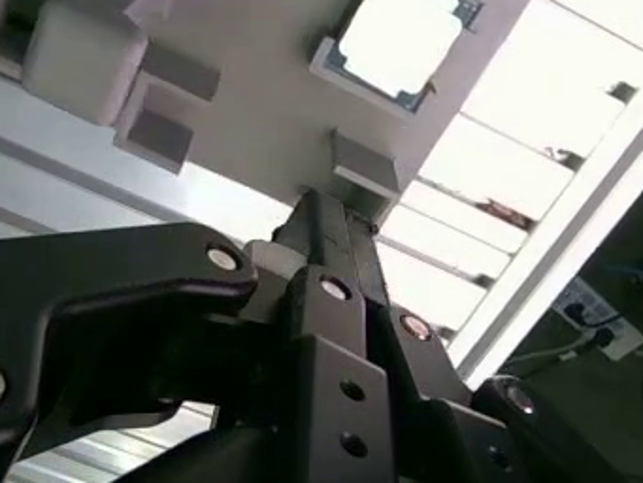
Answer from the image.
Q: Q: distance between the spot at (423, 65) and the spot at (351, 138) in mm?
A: Looks like 52 millimeters.
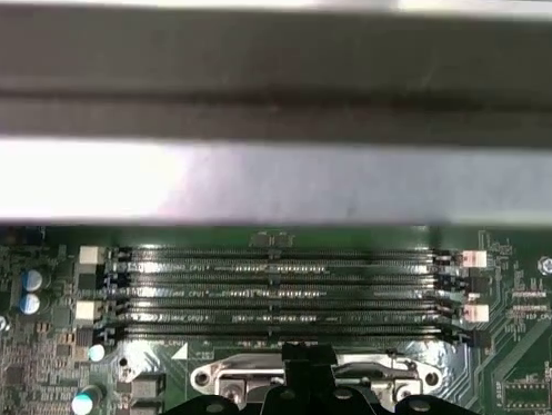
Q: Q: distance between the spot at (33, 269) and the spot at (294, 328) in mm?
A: Looks like 112 millimeters.
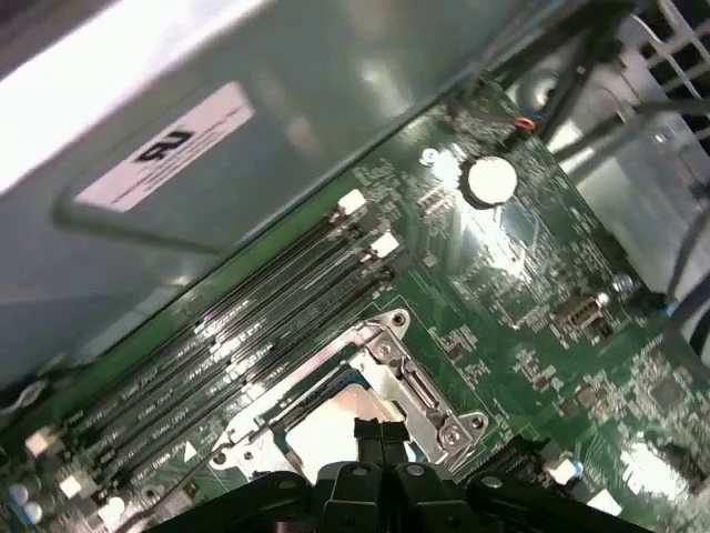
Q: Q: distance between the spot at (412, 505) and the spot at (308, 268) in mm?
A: Looks like 107 millimeters.
